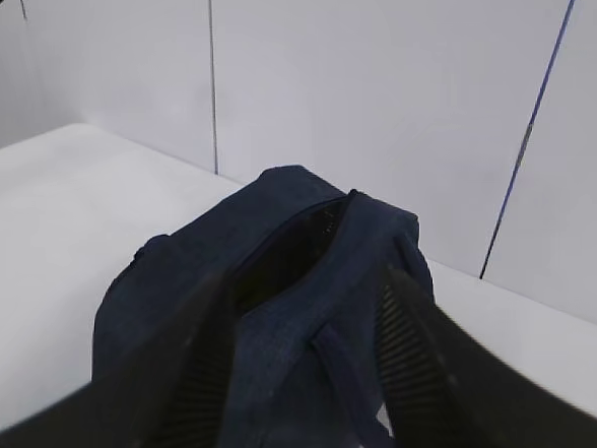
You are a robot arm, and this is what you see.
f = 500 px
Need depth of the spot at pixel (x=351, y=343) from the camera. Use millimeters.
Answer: 278 millimeters
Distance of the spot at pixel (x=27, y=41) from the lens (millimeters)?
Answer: 861 millimeters
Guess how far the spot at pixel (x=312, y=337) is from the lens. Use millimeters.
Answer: 263 millimeters
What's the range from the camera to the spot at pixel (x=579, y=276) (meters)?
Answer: 0.519 meters
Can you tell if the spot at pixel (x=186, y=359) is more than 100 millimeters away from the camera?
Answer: nope
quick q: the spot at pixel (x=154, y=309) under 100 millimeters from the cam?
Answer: nope
